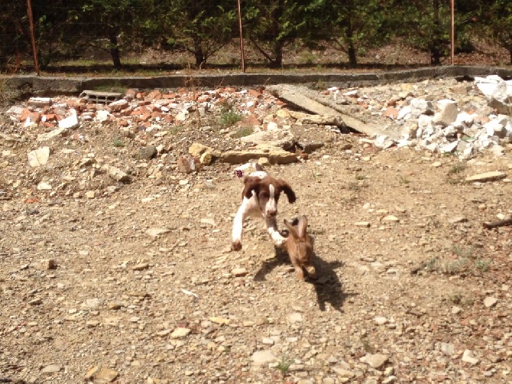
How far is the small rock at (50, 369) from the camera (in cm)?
468.8
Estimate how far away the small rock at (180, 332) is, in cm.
499.6
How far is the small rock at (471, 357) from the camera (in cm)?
469.1
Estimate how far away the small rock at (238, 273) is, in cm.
566.0
